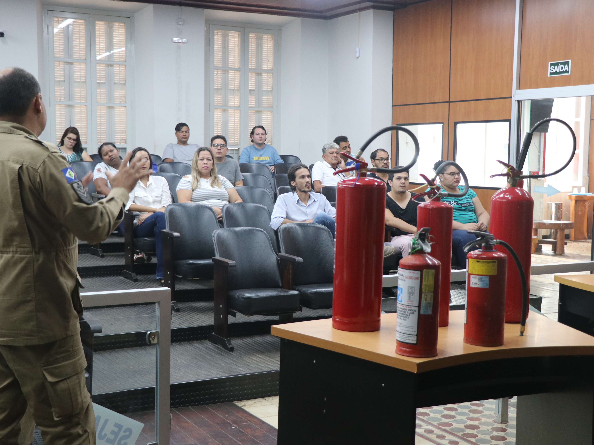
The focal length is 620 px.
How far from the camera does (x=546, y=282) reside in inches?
118

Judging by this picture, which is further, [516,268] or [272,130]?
[272,130]

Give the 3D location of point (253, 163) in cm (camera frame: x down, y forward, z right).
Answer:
(-77, 800, -57)

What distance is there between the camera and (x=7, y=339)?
1599 millimetres

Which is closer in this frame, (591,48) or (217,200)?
(217,200)

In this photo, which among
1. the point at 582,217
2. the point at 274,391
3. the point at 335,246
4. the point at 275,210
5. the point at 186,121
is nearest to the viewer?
the point at 335,246

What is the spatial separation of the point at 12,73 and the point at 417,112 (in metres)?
7.98

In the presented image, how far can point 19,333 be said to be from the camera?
160 cm

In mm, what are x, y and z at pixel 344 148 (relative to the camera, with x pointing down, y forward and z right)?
(-916, 7641, 588)

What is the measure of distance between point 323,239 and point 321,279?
11.0 inches

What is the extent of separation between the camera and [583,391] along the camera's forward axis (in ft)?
5.92

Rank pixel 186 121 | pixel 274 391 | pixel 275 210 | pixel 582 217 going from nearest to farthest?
pixel 274 391 → pixel 275 210 → pixel 582 217 → pixel 186 121

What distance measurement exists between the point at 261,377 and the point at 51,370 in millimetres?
1868

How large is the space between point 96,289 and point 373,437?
344 centimetres

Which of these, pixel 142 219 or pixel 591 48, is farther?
pixel 591 48

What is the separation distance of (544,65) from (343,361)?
21.5 ft

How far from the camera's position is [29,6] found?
8.10m

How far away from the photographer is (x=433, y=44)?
28.9 ft

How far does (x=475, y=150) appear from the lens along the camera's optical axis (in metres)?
8.23

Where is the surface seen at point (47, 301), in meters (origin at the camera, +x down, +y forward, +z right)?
(0.21, 1.62, -0.66)

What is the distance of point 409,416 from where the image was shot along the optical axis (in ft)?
4.79

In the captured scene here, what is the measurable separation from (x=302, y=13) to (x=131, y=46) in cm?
274

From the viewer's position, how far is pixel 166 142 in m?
9.02
